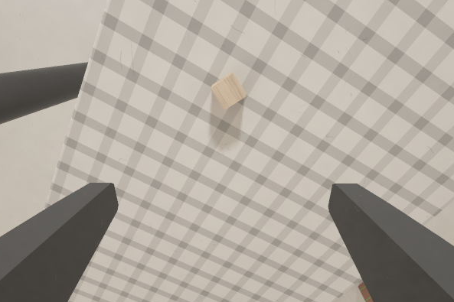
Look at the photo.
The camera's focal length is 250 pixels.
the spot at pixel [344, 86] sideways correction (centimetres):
14 to the right
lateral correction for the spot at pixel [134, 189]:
left
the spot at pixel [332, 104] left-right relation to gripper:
right
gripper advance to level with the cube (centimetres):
21
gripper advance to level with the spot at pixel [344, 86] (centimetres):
23
